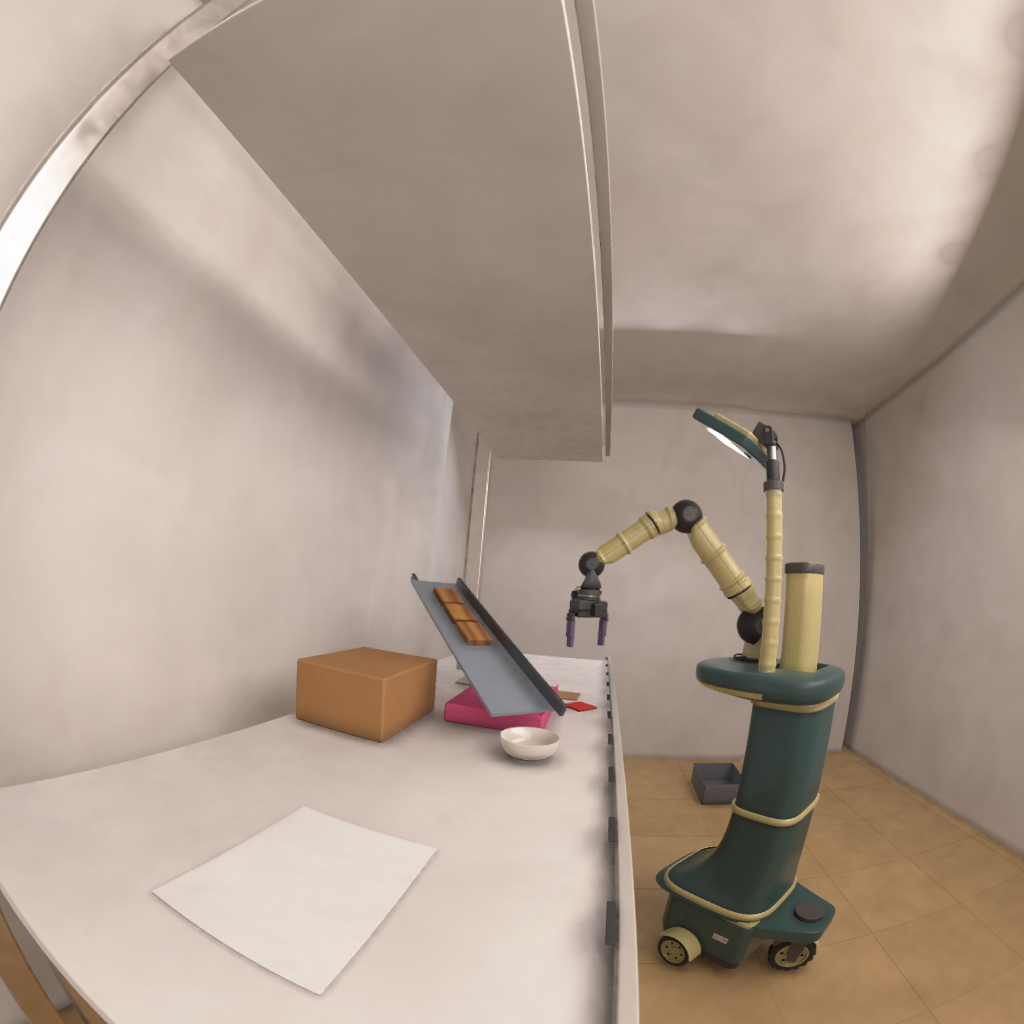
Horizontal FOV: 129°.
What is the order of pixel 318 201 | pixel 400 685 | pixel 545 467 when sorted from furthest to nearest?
1. pixel 545 467
2. pixel 400 685
3. pixel 318 201

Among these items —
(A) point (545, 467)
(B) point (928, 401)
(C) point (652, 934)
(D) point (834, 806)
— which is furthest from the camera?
(A) point (545, 467)

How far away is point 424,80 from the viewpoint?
0.43 meters

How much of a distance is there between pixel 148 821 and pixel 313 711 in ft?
1.67

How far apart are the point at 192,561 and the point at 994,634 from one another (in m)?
3.21

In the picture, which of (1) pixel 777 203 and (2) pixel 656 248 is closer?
(1) pixel 777 203

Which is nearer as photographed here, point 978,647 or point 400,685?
point 400,685

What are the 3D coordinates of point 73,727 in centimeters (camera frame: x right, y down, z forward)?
(-82.9, 40.7, 50.4)

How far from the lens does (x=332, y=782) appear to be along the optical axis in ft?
1.94

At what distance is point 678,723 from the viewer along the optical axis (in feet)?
9.24

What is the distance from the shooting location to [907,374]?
2.06 m

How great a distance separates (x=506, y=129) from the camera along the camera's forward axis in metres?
0.52

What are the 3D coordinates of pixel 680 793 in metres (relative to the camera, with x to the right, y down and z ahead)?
(0.985, 1.646, 2.190)

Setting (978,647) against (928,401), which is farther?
(928,401)

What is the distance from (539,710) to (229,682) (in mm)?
794

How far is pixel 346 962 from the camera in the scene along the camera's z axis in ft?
0.75

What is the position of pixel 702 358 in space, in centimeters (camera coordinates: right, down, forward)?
(115.7, -93.2, 249.8)

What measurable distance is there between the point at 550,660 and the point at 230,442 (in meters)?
1.64

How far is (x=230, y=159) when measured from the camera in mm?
752

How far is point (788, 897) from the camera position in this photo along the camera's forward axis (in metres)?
0.85

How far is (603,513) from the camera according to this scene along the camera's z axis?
3180 millimetres

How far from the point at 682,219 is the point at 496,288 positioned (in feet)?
3.46

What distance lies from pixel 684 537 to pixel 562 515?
2.903ft
